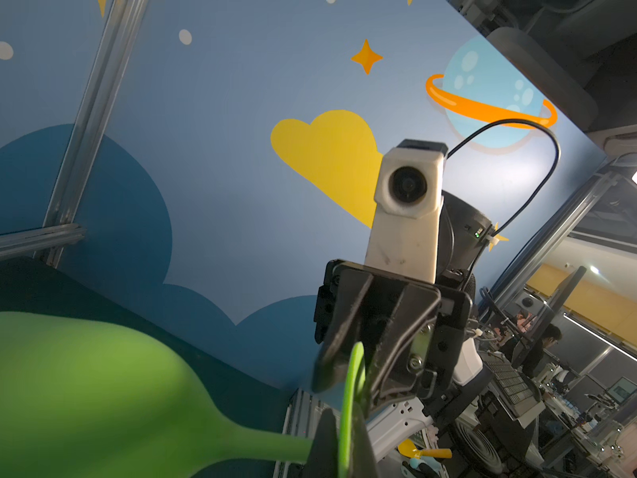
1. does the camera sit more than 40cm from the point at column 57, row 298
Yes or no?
yes
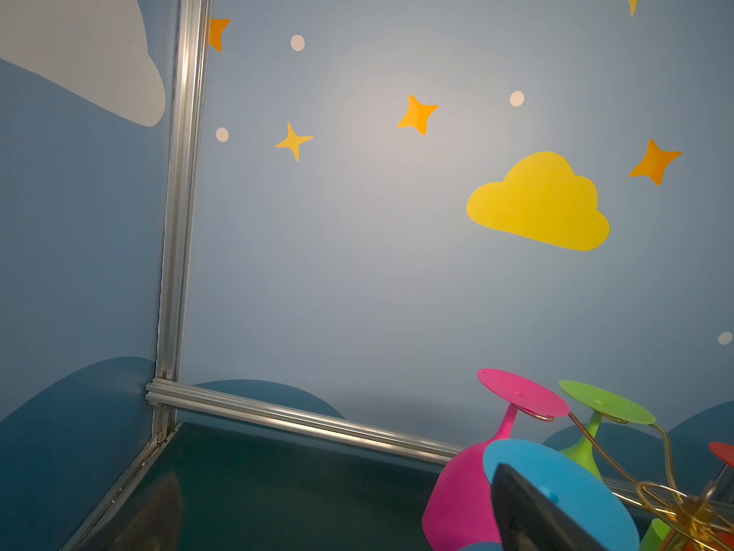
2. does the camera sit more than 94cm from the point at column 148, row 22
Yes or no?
no
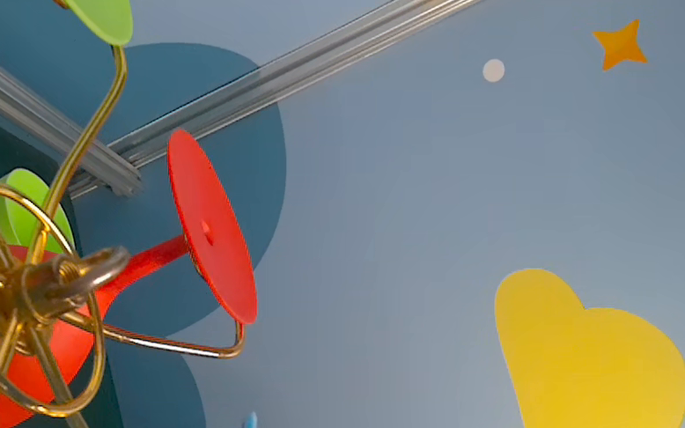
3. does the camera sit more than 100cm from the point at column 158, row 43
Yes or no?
no
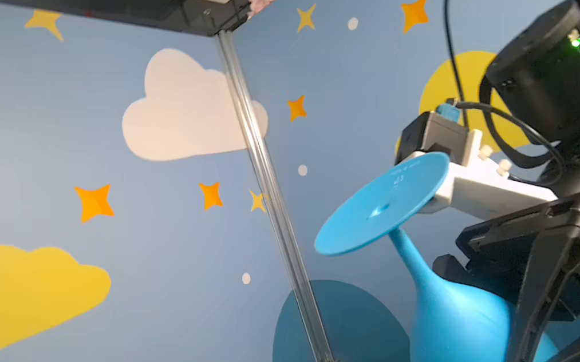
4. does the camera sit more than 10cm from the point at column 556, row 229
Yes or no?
yes
